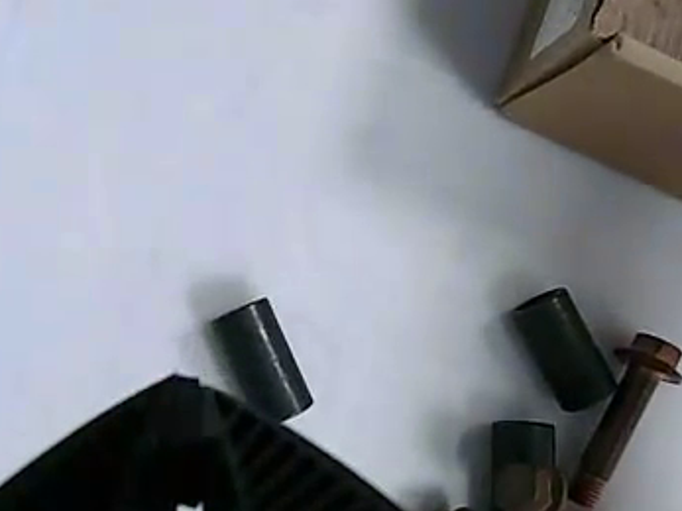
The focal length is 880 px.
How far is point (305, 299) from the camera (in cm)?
26.6
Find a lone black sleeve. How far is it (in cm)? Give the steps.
Location: (262, 358)
Edges: (236, 308), (290, 417)
Size in the image = √((290 - 236)² + (417 - 308)²) = 122 px
Physical size ≈ 3.4 cm
Distance from the camera = focal length × physical size / size in the image = 880 × 3.4 / 122 = 24.5 cm
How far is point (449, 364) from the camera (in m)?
0.270
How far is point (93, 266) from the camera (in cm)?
25.8
